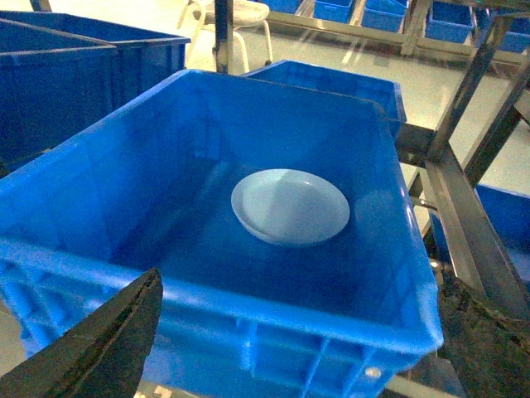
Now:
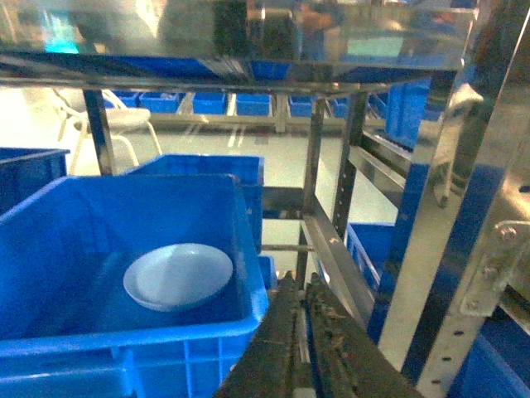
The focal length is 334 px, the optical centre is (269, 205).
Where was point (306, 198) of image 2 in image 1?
[435, 143]
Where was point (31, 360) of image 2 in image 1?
hidden
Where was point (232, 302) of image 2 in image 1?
[343, 252]
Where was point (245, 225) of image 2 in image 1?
[395, 175]
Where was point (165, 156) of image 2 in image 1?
[286, 62]
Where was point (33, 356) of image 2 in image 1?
hidden
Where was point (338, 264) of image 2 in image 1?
[468, 236]
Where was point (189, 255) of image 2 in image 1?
[301, 185]
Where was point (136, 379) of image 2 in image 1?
[256, 351]
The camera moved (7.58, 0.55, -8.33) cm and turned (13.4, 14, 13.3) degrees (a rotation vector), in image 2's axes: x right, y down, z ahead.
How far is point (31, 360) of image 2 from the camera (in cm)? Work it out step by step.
Same point in image 1: hidden, so can't triangulate
Depth by eye ≈ 24.1 cm
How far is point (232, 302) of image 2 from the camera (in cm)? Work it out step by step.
Same point in image 1: (343, 252)
Lens distortion: small
Corrected for the turn = (343, 252) rotated by (-13.4, -14, -13.3) degrees = (281, 323)
Disparity in x = 281 - 232 = 49 px
Pixels from centre = 281 - 269 = 12 px
Depth = (focal length × move right - pixels from centre × move ahead) / disparity = (334 × 7.58 - 12 × (-8.33)) / 49 = (2531.72 - (-99.96)) / 49 = 2631.68 / 49 = 53.7 cm
